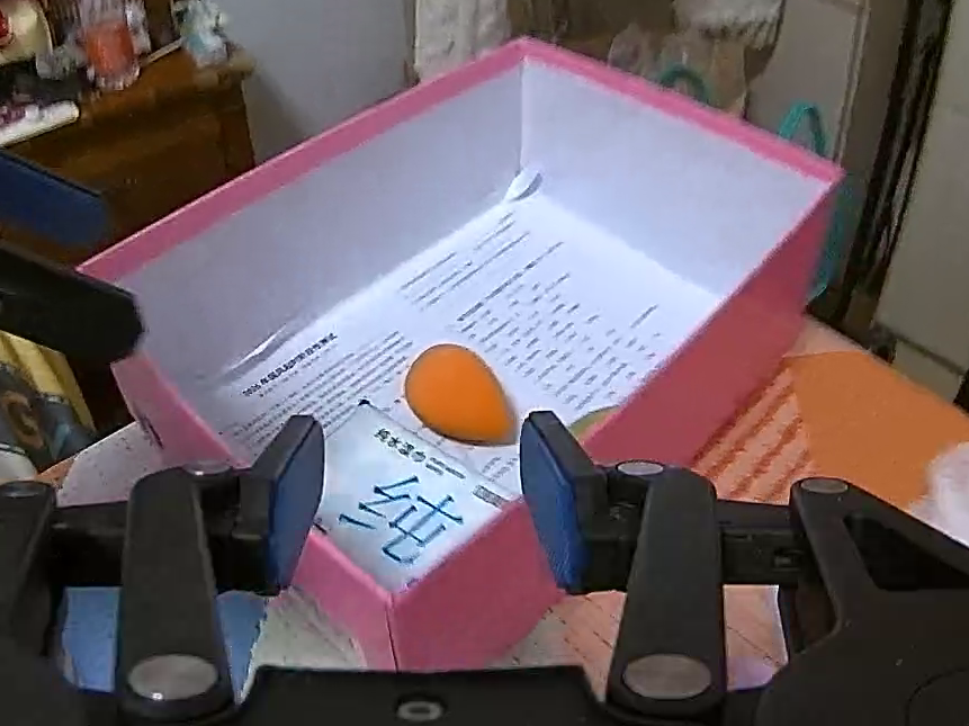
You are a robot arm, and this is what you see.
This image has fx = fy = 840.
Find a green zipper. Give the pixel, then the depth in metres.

This photo doesn't show any green zipper.

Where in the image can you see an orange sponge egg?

[459, 392]

